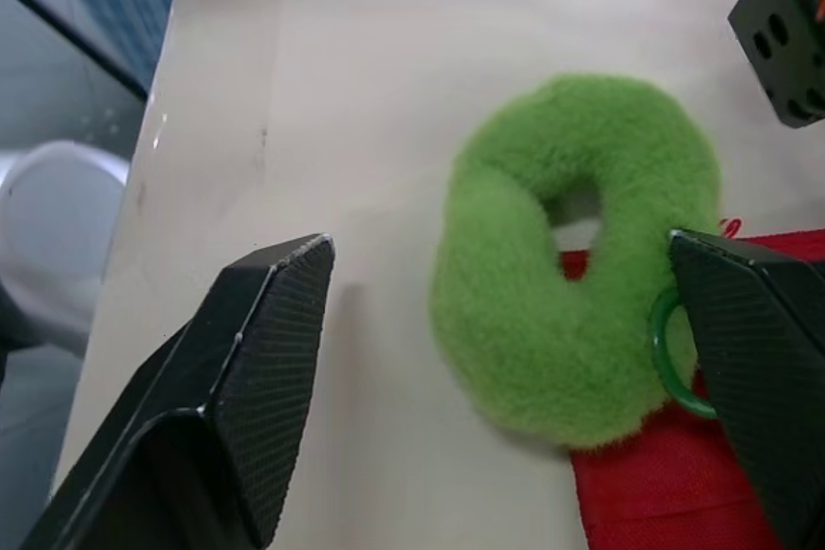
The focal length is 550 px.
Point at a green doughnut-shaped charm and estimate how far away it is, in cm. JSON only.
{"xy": [547, 351], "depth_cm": 10.1}
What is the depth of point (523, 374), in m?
0.101
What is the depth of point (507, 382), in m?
0.101
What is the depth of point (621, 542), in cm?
9.4
